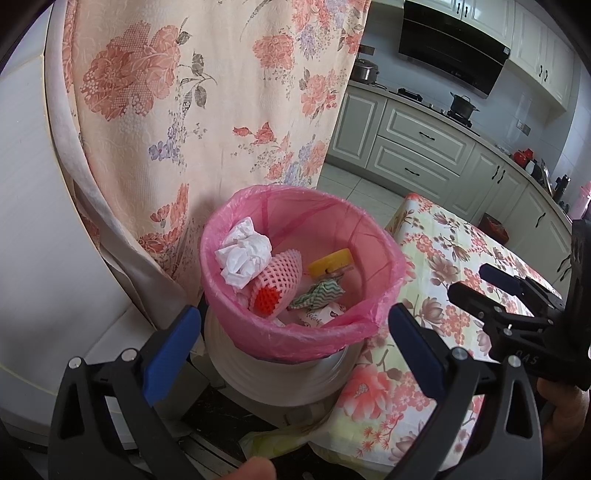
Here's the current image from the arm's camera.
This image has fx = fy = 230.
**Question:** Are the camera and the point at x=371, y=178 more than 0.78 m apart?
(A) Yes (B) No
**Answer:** (A) Yes

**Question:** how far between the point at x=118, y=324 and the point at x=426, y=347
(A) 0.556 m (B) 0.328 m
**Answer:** (B) 0.328 m

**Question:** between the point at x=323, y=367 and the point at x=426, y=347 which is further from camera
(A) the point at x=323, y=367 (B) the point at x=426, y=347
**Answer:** (A) the point at x=323, y=367

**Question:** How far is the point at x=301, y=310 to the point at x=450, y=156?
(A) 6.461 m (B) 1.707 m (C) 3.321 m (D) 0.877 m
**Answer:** (B) 1.707 m

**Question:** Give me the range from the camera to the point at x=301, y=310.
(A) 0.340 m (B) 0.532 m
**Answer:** (A) 0.340 m

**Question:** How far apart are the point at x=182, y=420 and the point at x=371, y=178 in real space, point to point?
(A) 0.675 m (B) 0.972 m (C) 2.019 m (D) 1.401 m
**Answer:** (C) 2.019 m

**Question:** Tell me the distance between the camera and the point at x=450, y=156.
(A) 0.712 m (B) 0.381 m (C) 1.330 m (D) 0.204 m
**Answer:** (C) 1.330 m

